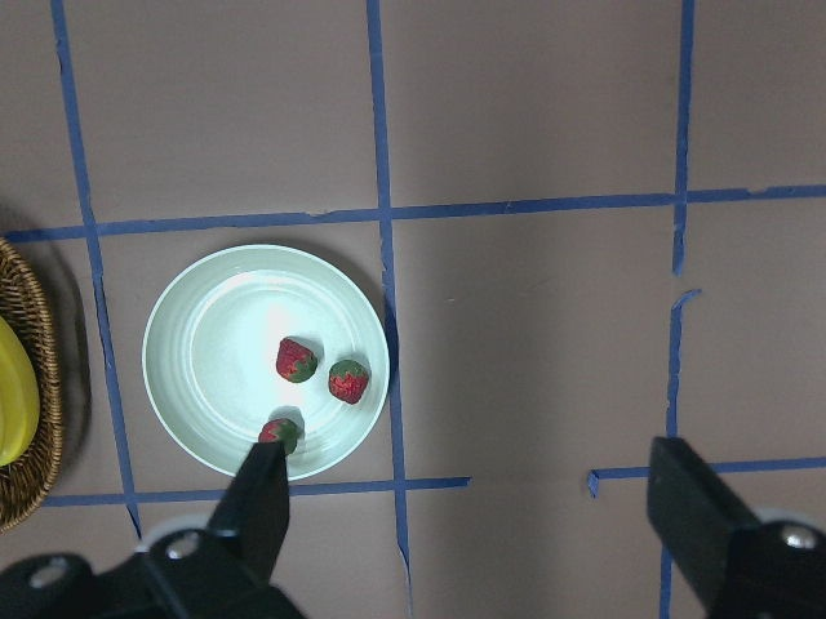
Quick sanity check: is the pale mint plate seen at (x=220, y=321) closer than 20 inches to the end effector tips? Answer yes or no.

Yes.

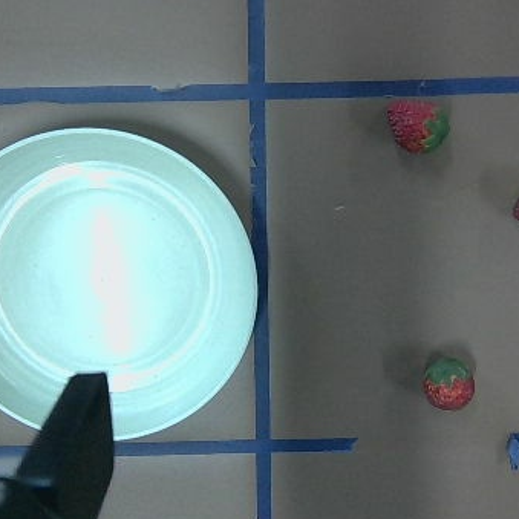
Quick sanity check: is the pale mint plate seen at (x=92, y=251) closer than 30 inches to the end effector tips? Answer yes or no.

Yes.

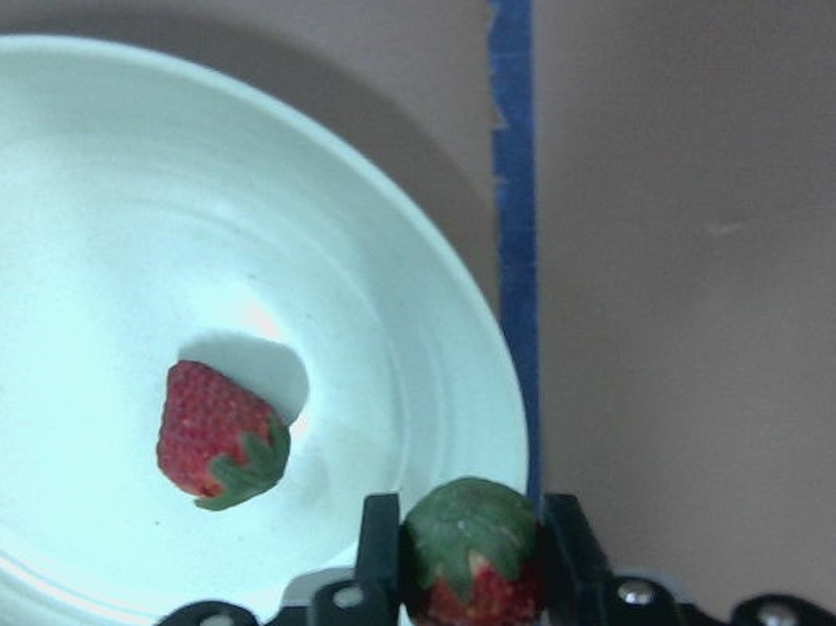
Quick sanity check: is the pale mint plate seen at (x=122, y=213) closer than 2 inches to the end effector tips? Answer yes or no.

No.

